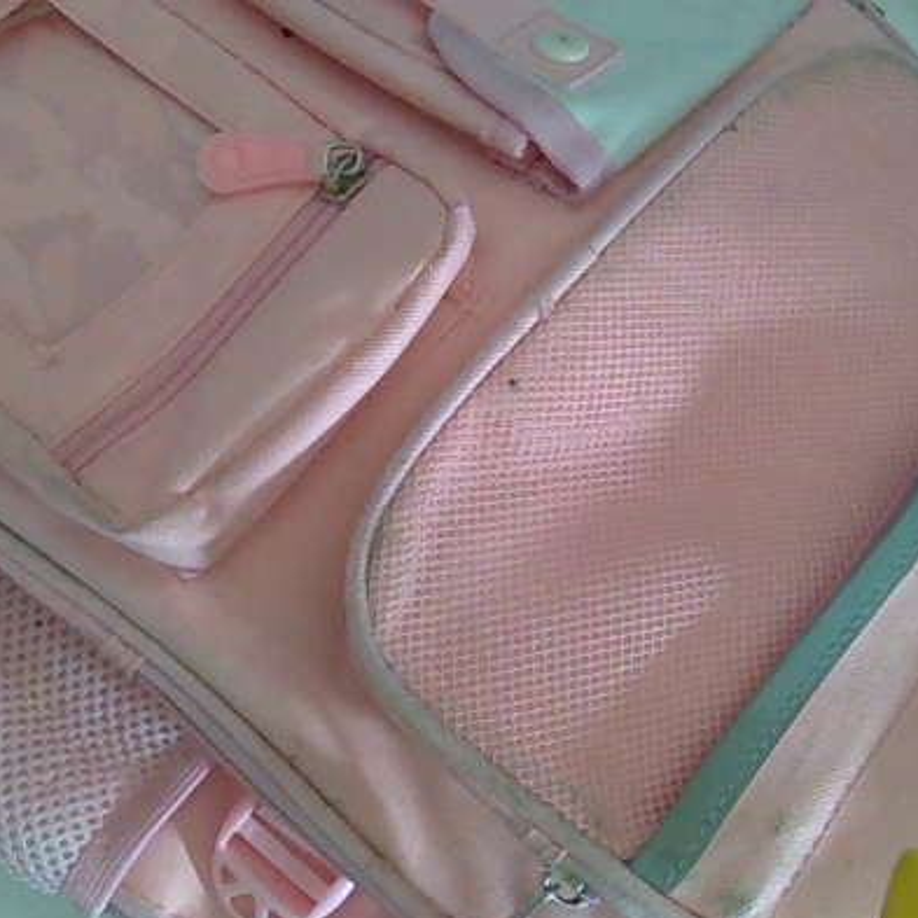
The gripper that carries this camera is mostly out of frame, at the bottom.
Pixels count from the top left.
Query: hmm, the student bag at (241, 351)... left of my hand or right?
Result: Left
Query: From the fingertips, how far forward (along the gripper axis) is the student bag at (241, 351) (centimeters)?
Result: 12.7 cm
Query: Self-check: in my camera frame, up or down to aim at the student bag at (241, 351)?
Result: Up
